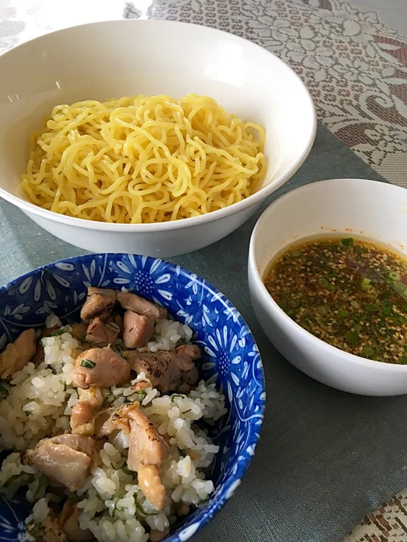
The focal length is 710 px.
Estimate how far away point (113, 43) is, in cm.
53.4
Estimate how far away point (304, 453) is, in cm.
39.0
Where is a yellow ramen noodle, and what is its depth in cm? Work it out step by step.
Position in the image: (143, 158)
Edges: (28, 165), (262, 153)
Size in the image = sqrt((262 - 28)**2 + (165 - 153)**2) = 234 px
Physical size ~ 15.7 cm
Depth = focal length * physical size / size in the image = 710 * 15.7 / 234 = 47.6 cm
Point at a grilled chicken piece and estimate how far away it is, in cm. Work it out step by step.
Position in the image: (64, 458)
Edges: (21, 457), (99, 459)
Size in the image = sqrt((99 - 21)**2 + (459 - 457)**2) = 78 px
Physical size ~ 3.8 cm
Depth = focal length * physical size / size in the image = 710 * 3.8 / 78 = 34.6 cm
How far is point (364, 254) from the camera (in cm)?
46.6
